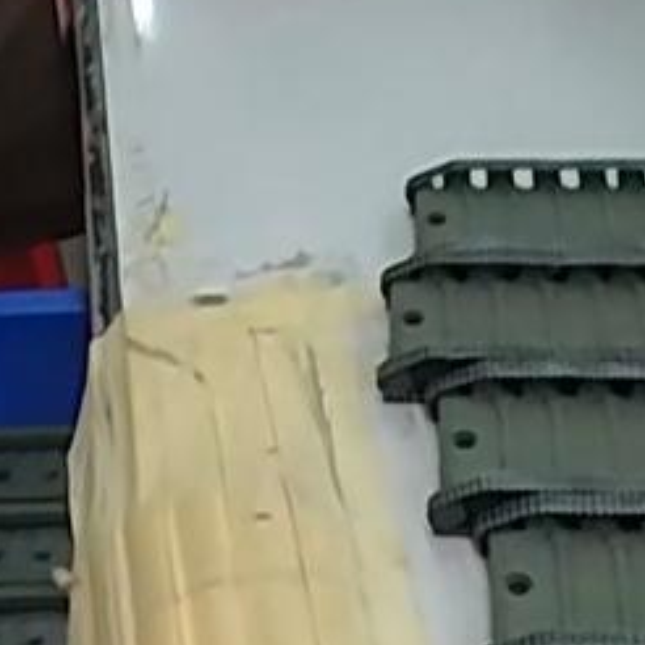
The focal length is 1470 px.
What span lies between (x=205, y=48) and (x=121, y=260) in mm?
162

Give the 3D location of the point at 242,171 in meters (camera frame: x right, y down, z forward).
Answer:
(-0.031, -0.058, 0.564)

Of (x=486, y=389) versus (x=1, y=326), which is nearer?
(x=486, y=389)

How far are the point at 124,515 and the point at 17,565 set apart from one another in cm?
29.0

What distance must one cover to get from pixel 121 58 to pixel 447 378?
0.701 feet

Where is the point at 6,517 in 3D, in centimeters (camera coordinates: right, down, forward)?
(-13.8, 8.6, 64.3)

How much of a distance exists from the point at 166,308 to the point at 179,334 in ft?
0.040

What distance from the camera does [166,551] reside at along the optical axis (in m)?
0.335

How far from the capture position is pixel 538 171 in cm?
42.9

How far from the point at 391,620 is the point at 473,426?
0.057 meters

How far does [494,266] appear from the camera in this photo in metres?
0.394

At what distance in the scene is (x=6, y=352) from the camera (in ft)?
2.199

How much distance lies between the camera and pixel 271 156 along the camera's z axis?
1.911ft

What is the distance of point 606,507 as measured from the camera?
32.9cm

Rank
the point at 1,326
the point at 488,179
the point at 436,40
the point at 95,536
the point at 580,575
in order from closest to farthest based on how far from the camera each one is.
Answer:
the point at 580,575 → the point at 95,536 → the point at 488,179 → the point at 436,40 → the point at 1,326

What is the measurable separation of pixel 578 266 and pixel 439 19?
0.207 m

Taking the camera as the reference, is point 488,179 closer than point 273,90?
Yes

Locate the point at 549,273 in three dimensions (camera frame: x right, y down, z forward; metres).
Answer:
(0.061, -0.013, 0.396)

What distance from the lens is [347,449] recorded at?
0.360 m

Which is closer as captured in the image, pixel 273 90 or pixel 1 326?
pixel 273 90

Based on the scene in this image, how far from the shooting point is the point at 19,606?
2.001 ft

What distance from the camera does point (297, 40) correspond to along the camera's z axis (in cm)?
56.9

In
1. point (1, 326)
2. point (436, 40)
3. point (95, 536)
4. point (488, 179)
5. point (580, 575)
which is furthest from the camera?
point (1, 326)
